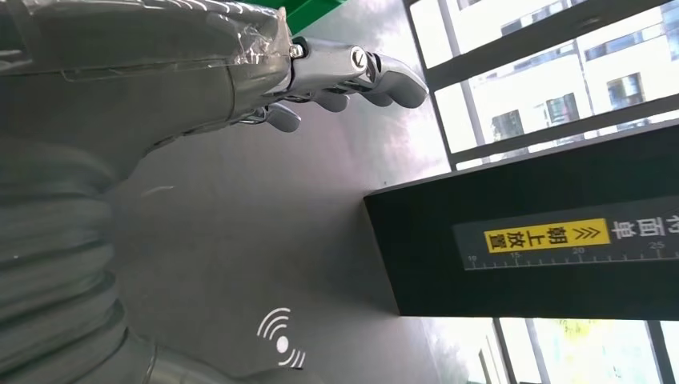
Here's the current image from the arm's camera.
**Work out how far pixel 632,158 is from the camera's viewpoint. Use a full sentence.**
Along the camera's viewing axis, pixel 632,158 is 9.5 in out.

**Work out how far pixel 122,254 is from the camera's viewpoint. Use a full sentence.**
Along the camera's viewing axis, pixel 122,254 is 7.1 in out.

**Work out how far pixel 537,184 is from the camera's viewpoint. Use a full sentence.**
Along the camera's viewing axis, pixel 537,184 is 11.1 in out.

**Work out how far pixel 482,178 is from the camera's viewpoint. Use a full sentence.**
Along the camera's viewing axis, pixel 482,178 is 12.2 in out.

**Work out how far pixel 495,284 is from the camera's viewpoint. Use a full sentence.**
Along the camera's viewing axis, pixel 495,284 is 12.7 in out.

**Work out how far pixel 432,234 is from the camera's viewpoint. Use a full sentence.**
Along the camera's viewing axis, pixel 432,234 is 13.8 in out.

